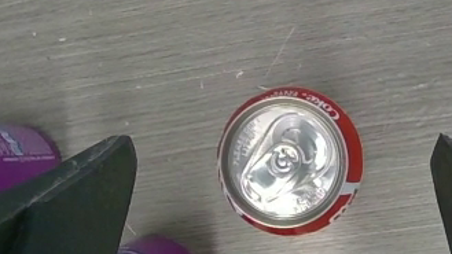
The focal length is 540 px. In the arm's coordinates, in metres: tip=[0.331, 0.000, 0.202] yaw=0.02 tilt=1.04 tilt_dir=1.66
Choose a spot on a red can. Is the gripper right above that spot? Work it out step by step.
Red can: at (289, 150)
Where the gripper would land: (307, 156)
Gap right in the image: about -0.007 m
Gap up in the image: about 0.003 m
Image right, in the arm's axes = (cos(yaw), sin(yaw)) = (cos(0.02), sin(0.02)) = (1.000, 0.020)
Image up, in the arm's axes = (-sin(yaw), cos(yaw)) = (-0.020, 1.000)
Move = gap right * image right + gap up * image up = -0.007 * (1.000, 0.020) + 0.003 * (-0.020, 1.000) = (-0.007, 0.003) m
Target = tip + move = (0.331, 0.000) + (-0.007, 0.003) = (0.324, 0.003) m
Distance to move = sqrt((-0.007)^2 + 0.003^2) = 0.008 m
Lined up (within 0.02 m)? 0.008 < 0.02, so yes
